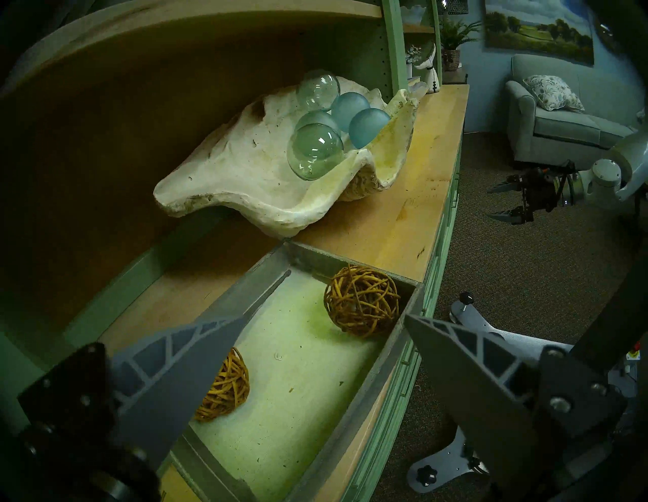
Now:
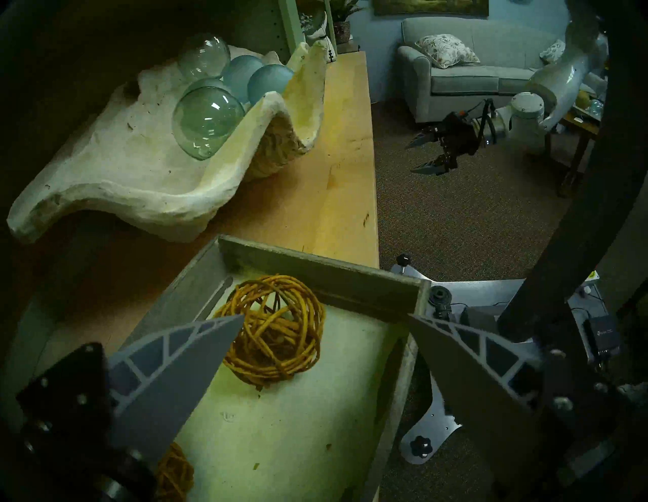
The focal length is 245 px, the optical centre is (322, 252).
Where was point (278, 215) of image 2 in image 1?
[352, 233]
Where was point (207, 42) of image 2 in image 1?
[322, 79]
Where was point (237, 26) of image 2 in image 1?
[350, 56]
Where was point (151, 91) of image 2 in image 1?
[273, 114]
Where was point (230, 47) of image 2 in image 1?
[341, 81]
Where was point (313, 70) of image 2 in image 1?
[403, 123]
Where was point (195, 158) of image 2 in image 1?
[299, 177]
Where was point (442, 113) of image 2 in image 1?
[542, 155]
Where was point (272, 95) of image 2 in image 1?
[363, 152]
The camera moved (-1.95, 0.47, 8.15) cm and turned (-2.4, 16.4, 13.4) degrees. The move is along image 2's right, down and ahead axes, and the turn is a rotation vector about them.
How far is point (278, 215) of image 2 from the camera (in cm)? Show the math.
Same point in image 1: (352, 233)
Lens distortion: small
Corrected for the turn = (352, 233) rotated by (2.4, -16.4, -13.4) degrees = (275, 224)
Disparity in y = 224 - 215 = 9 px, too small to triangulate
Depth ~ 33.2 cm
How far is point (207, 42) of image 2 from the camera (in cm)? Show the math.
Same point in image 1: (322, 79)
Lens distortion: too large to triangulate
Depth ~ 36.0 cm
